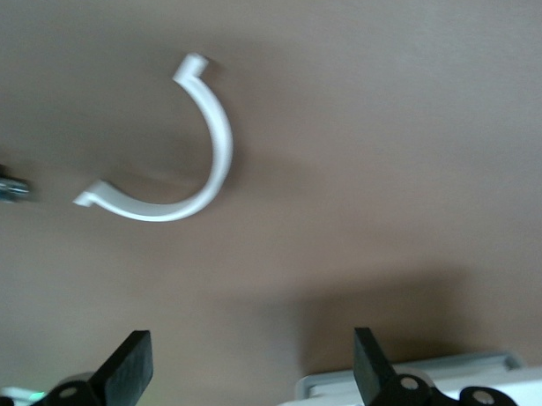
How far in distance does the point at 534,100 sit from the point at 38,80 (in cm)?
44.8

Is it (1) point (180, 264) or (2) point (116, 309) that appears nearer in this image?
(1) point (180, 264)

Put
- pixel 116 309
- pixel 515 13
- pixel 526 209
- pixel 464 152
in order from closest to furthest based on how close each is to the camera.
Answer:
pixel 515 13 → pixel 464 152 → pixel 526 209 → pixel 116 309

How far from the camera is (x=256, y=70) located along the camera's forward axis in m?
0.301

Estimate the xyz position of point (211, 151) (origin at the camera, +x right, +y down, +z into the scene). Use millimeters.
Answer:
(-58, -50, 337)

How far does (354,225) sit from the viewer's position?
36.5 centimetres

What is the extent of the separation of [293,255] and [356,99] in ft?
0.593

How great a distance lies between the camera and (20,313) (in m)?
0.458

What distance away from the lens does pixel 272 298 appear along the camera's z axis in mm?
418

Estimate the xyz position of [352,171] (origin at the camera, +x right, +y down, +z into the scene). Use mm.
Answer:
(81, -31, 337)

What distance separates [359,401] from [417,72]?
299mm

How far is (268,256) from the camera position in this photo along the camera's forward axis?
390 mm

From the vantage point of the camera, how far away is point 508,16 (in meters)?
0.270

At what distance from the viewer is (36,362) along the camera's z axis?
19.72 inches

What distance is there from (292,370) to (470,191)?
0.329m

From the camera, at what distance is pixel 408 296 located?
40.3 centimetres

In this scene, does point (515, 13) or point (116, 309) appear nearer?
point (515, 13)

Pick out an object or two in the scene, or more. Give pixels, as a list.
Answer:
- white C-shaped ring (222, 151)
